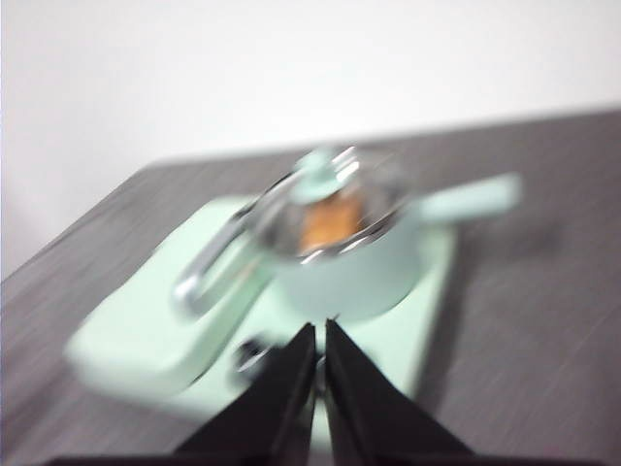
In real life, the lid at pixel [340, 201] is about 5.9 inches long.
